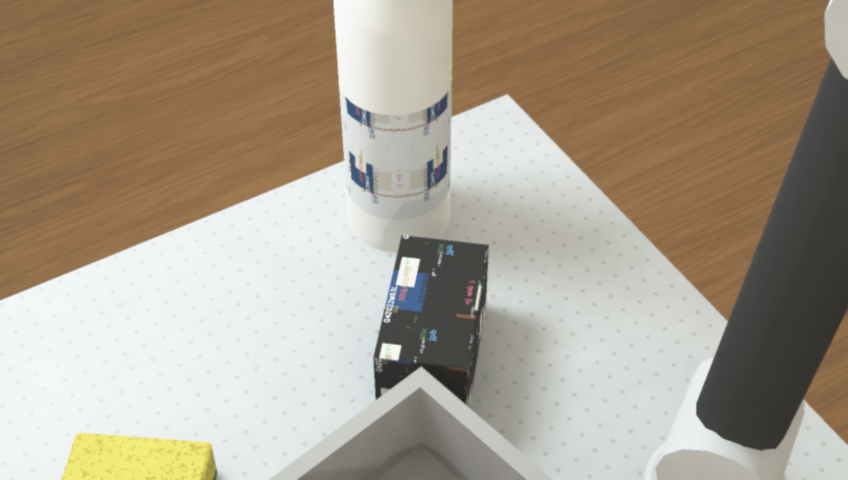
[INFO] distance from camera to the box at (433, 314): 1.00 m
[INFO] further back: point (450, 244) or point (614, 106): point (614, 106)
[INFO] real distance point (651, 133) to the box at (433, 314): 1.26 m
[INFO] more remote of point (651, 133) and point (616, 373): point (651, 133)
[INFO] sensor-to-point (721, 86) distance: 2.26 m
